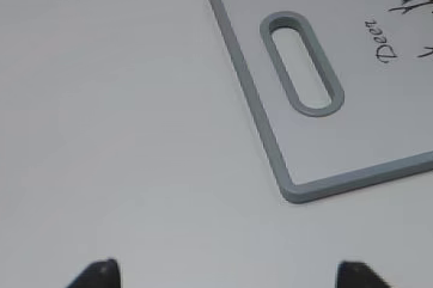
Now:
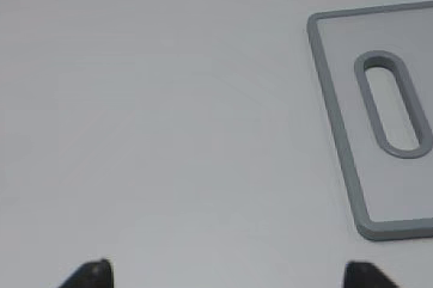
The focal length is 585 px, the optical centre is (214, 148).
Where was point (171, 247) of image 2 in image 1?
[99, 243]
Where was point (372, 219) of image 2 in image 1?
[294, 182]
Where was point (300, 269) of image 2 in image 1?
[231, 243]
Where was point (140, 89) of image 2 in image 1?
[44, 82]
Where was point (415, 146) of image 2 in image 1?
[328, 103]
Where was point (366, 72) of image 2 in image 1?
[272, 34]
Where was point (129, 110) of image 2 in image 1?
[36, 106]
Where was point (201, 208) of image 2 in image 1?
[124, 197]
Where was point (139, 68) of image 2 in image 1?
[40, 60]
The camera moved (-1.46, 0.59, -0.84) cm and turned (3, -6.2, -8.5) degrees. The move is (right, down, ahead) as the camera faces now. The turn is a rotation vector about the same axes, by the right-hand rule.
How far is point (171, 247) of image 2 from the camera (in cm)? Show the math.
Same point in image 1: (99, 243)
Lens distortion: small
With the camera's turn undone = (99, 243) rotated by (-3, 6.2, 8.5) degrees = (148, 259)
Parallax in x = 148 - 171 = -23 px
Pixels from centre = 148 - 214 = -66 px
Depth = (focal length * move right - pixels from centre * move ahead) / parallax = (585 * (-1.46) - (-66) * (-0.84)) / (-23) = (-854.1 - 55.44) / (-23) = -909.54 / (-23) = 39.5 cm
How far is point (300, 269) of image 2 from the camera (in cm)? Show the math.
Same point in image 1: (231, 243)
Lens distortion: small
With the camera's turn undone = (231, 243) rotated by (-3, 6.2, 8.5) degrees = (278, 282)
Parallax in x = 278 - 300 = -22 px
Pixels from centre = 278 - 214 = 64 px
Depth = (focal length * move right - pixels from centre * move ahead) / parallax = (585 * (-1.46) - 64 * (-0.84)) / (-22) = (-854.1 - (-53.76)) / (-22) = -800.34 / (-22) = 36.4 cm
